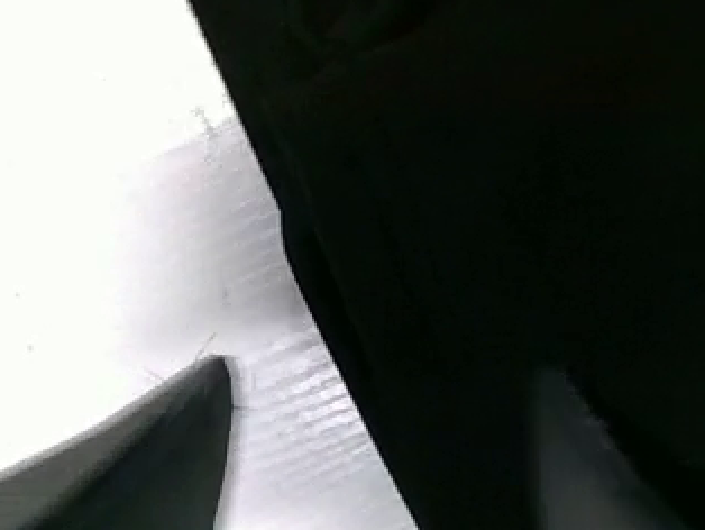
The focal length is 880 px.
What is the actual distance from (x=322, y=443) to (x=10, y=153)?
0.085 meters

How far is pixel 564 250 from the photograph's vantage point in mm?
167

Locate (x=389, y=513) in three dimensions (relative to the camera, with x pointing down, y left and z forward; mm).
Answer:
(54, -8, 191)

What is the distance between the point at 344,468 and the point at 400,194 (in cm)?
6.2

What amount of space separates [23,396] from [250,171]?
2.80 inches

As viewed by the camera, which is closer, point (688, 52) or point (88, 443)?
point (88, 443)

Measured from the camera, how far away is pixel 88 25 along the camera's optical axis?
0.165 m

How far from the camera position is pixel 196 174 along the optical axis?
0.564 feet

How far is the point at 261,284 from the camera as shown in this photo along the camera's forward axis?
6.99 inches

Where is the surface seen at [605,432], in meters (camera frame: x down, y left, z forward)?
(0.021, -0.031, 0.107)

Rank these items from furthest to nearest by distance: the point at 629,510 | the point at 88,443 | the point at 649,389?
the point at 649,389, the point at 88,443, the point at 629,510

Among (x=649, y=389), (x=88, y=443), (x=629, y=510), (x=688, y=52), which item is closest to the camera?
(x=629, y=510)

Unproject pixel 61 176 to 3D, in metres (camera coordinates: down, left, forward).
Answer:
(-0.017, 0.056, 0.175)

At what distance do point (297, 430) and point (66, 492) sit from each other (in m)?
0.099

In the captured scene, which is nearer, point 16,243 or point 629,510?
point 629,510

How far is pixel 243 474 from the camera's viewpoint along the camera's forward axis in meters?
0.192

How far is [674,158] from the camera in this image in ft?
0.520

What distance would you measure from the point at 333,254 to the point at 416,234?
17 mm

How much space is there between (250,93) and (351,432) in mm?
73

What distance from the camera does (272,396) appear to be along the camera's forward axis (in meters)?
0.185

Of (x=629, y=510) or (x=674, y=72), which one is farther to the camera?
(x=674, y=72)

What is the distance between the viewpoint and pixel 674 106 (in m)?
0.156

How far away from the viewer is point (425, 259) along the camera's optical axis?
0.558 feet
